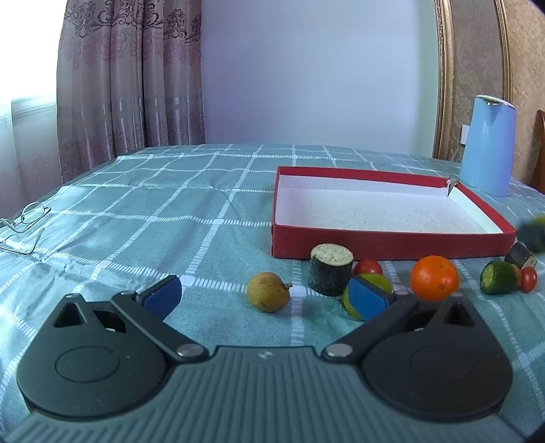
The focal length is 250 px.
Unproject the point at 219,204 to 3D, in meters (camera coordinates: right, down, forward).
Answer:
(-0.062, -0.015, 0.333)

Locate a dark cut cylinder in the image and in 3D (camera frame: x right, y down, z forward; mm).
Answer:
(330, 269), at (46, 38, 176)

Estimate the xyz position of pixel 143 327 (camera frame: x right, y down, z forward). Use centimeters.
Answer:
(-3.9, 3.5, 6.9)

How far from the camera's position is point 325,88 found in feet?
3.52

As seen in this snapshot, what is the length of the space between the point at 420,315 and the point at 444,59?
1175 millimetres

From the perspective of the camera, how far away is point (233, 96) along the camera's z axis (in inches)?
48.78

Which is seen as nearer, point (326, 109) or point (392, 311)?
point (392, 311)

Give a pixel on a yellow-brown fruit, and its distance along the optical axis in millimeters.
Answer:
[268, 291], 163 millimeters

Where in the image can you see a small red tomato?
(529, 279)

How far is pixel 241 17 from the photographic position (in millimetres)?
1029

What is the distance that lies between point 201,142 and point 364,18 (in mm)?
1109

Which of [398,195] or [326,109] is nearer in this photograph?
[398,195]

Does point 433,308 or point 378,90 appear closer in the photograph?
point 433,308

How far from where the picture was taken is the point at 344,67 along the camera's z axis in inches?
39.39

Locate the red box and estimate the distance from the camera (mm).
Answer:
[385, 244], 209 mm

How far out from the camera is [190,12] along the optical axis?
1.01 metres

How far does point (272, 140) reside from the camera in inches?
50.15

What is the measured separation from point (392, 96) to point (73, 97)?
131.7 centimetres

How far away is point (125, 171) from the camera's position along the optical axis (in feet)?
1.65

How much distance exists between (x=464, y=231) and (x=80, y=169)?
109.1 cm

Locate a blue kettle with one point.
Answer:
(488, 158)

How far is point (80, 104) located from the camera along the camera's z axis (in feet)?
2.26

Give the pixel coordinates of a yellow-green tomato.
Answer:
(380, 281)
